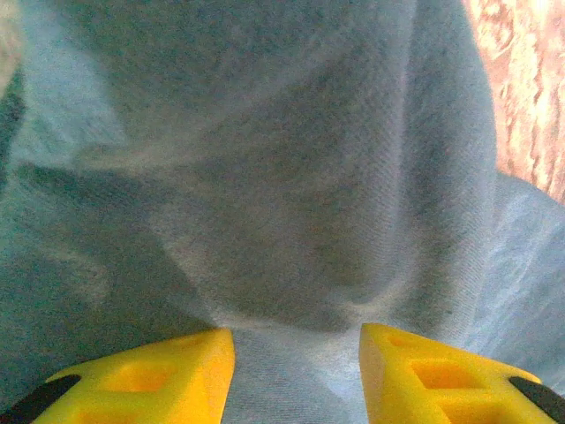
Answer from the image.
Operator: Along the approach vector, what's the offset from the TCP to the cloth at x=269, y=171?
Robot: 11mm
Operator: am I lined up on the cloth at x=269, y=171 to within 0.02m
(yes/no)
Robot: No
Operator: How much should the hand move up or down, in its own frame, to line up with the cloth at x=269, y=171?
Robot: Up: 45mm
